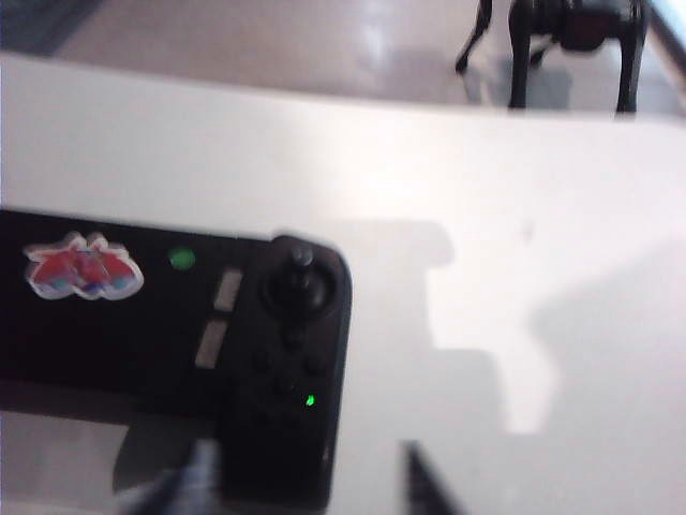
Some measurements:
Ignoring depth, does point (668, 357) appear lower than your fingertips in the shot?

nope

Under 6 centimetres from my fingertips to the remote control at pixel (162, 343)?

nope

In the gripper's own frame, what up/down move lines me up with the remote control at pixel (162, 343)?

down by 4.2 centimetres

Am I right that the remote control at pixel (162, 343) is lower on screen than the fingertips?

nope

